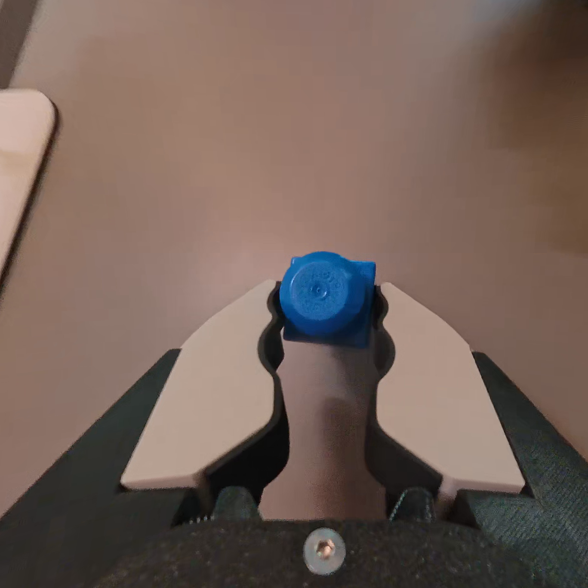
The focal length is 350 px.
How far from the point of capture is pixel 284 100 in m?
0.223

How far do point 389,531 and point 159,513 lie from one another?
0.037 meters

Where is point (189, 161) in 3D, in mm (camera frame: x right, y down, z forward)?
(-63, -82, 233)

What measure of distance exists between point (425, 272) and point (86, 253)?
0.209m

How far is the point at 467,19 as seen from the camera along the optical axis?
0.199 meters

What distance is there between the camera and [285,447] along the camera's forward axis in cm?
7.6

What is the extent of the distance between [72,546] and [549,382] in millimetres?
171

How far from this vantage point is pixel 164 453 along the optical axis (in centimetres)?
6.7

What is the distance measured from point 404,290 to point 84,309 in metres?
0.191

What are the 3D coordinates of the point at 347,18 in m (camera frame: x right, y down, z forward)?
(0.036, -0.171, 0.225)

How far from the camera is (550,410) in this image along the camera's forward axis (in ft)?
0.450

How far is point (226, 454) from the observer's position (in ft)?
0.215

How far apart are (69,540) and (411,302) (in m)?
0.098

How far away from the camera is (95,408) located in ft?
0.675

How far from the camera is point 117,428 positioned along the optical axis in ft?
0.240

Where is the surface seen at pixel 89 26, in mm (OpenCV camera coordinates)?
(-152, -202, 295)

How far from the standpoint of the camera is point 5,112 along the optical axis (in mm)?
290

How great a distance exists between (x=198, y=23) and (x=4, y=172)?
0.171 metres
